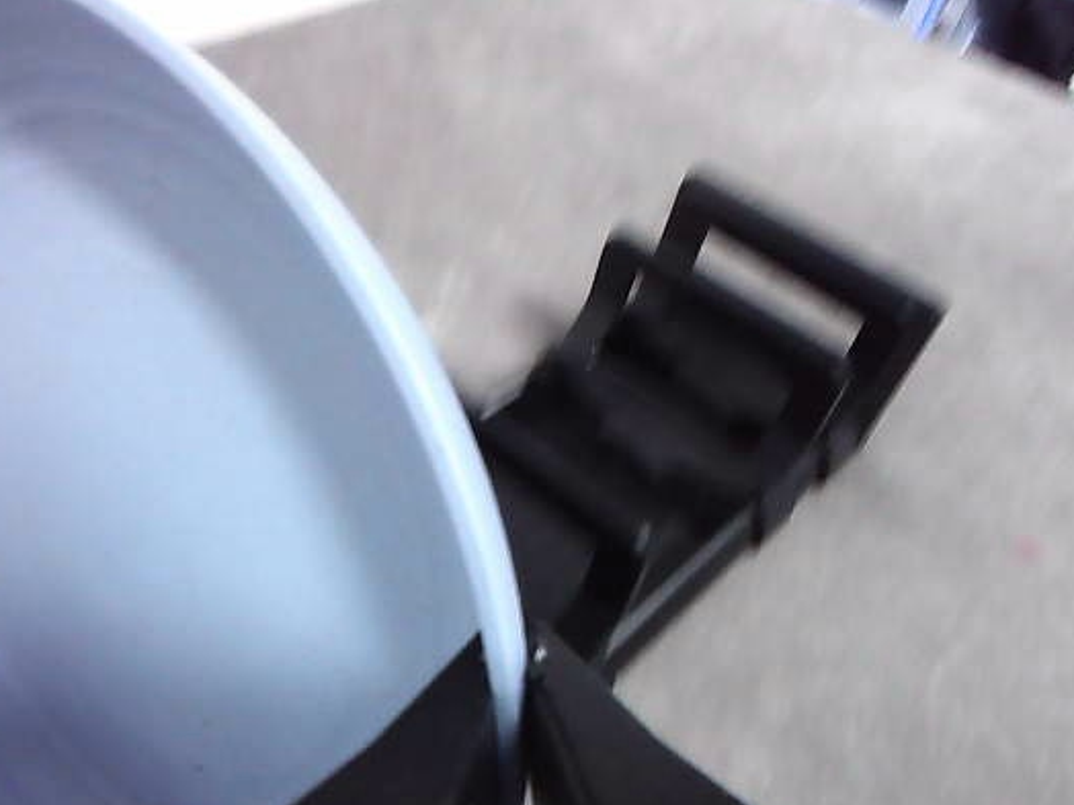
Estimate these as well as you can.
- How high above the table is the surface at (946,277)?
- roughly 0 mm
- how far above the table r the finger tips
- roughly 158 mm
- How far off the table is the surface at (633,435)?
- roughly 16 mm
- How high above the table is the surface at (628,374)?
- roughly 19 mm
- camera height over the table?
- roughly 274 mm
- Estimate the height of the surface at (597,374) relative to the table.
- roughly 19 mm
